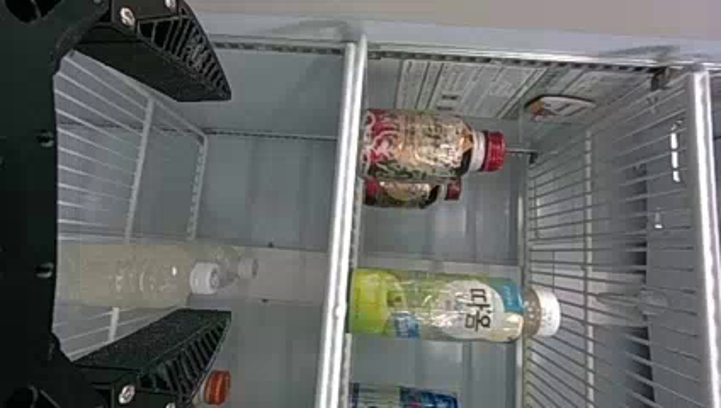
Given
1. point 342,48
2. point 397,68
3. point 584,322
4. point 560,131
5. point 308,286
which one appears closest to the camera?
point 342,48

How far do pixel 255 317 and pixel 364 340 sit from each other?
0.600 ft

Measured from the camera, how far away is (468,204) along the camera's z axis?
2.106 ft

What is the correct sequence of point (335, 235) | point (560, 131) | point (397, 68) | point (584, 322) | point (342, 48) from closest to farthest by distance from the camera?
1. point (335, 235)
2. point (342, 48)
3. point (397, 68)
4. point (584, 322)
5. point (560, 131)

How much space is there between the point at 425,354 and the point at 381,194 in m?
0.297

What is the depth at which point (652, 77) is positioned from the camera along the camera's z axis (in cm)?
34.1

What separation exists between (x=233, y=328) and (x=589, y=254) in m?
0.533

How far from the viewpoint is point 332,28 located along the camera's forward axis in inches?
12.50

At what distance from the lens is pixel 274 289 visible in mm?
607

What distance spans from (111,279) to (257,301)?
29.5 centimetres

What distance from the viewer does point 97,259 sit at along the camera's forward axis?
0.335m

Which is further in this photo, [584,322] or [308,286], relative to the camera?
[308,286]

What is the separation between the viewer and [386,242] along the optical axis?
2.090 feet

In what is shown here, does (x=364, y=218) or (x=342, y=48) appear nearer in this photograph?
(x=342, y=48)

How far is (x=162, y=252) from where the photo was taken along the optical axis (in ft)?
1.152

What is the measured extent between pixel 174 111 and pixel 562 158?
0.558 m

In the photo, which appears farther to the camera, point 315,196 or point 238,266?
point 315,196

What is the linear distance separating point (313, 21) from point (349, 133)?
107 mm

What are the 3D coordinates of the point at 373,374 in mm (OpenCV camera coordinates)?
(11, 279, 595)

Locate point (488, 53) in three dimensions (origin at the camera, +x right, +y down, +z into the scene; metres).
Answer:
(0.111, -0.135, 0.333)

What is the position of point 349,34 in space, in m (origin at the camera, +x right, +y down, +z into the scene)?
(-0.015, -0.148, 0.325)

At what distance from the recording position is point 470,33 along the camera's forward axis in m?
0.309

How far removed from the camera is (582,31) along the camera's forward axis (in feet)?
0.963
